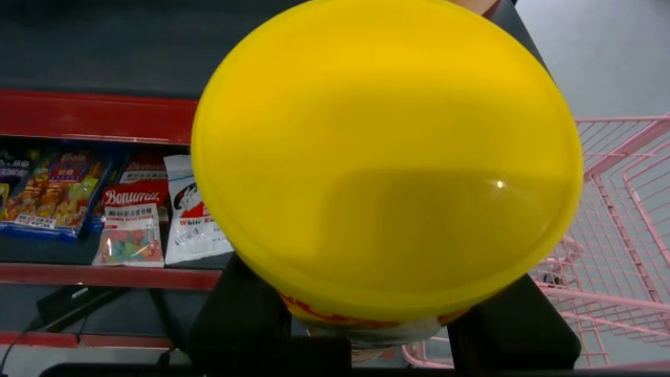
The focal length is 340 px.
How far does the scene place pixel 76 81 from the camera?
11.79 inches

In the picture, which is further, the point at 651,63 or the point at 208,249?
the point at 651,63

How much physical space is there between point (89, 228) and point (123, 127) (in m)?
0.49

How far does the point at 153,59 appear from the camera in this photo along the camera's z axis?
1.063 feet

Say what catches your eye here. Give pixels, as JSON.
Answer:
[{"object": "pink cart", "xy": [618, 209]}]

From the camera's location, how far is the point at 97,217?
67.3 cm

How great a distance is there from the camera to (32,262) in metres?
0.64

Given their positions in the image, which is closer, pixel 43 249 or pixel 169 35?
pixel 169 35

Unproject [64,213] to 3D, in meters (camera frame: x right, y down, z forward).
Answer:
(-0.517, 0.044, 0.659)

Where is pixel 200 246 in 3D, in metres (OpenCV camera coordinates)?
(-0.250, 0.107, 0.648)

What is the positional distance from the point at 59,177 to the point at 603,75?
2308 mm

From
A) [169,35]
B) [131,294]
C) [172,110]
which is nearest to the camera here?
[172,110]

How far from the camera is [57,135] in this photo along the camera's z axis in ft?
1.00

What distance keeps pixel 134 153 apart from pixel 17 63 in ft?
1.58

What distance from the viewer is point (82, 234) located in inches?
25.95

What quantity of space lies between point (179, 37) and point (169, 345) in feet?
2.87

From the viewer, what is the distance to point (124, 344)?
93.8 centimetres

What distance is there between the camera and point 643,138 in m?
0.65
